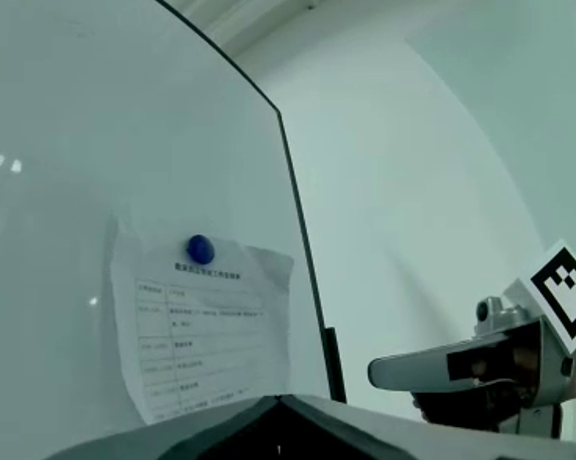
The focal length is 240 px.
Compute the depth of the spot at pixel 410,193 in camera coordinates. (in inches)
It's roughly 33.1 in from the lens.
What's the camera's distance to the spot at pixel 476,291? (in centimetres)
Approximately 62.1 cm.
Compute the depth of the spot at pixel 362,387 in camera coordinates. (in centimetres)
About 67.7 cm from the camera.
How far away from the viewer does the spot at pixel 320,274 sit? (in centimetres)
It's roughly 90.9 cm from the lens.
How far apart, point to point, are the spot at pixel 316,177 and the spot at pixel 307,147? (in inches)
About 7.7 in, straight-line.
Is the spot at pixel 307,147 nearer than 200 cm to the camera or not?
Yes.
